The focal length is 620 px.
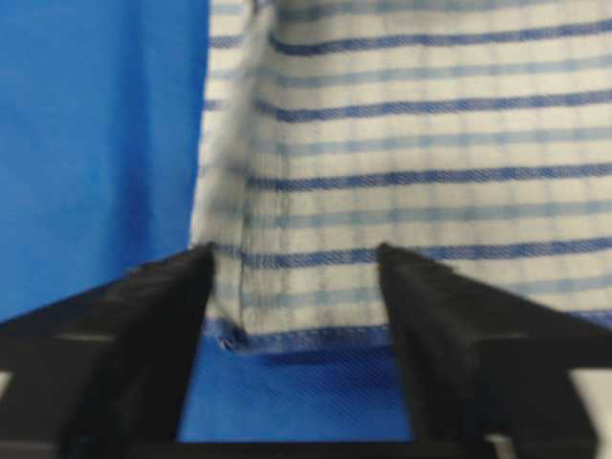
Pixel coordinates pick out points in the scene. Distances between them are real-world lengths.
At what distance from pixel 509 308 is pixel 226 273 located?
0.13m

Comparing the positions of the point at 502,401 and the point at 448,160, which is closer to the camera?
the point at 502,401

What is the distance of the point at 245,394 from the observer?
0.21 m

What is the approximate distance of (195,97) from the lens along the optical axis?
0.813 ft

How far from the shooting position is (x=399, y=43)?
9.73 inches

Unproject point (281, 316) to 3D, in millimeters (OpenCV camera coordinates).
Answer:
(-7, 28, 220)

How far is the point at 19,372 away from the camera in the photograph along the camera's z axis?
3.15 inches

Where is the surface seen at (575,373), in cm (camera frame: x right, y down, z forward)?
(3.5, 1.7, 7.9)

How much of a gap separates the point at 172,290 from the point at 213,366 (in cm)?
10.6

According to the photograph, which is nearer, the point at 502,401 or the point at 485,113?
the point at 502,401

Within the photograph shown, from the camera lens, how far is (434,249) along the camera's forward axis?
0.22 metres

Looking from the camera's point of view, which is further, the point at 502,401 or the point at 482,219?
the point at 482,219

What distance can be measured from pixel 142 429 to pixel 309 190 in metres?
0.13

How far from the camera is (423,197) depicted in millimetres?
228

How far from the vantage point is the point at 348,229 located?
227 mm

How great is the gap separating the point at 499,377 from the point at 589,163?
0.17 metres

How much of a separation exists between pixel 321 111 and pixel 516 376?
180mm

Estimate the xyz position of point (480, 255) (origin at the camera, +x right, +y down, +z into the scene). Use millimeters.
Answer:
(63, 6, 219)

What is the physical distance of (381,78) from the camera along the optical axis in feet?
0.80

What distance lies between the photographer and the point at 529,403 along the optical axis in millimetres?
77

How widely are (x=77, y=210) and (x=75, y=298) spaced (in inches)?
5.39
